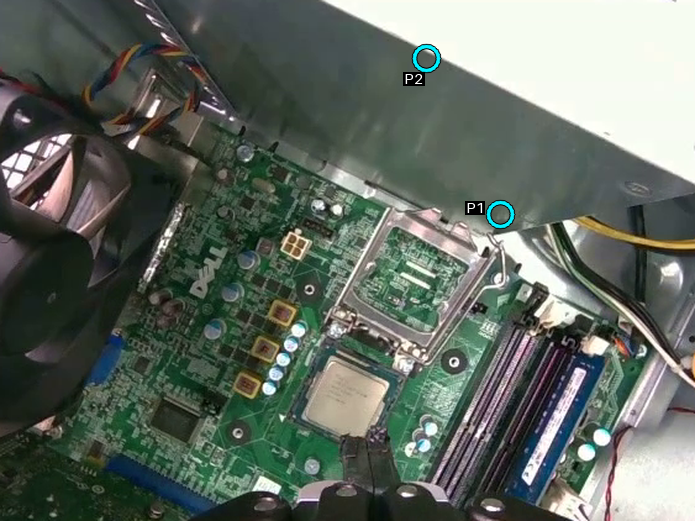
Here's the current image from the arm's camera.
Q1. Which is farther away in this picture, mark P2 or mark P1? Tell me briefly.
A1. Of mark P2 and mark P1, the one sitting further away is mark P1.

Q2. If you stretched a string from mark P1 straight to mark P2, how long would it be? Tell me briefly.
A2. The Euclidean distance from mark P1 to mark P2 measures 3.7 inches.

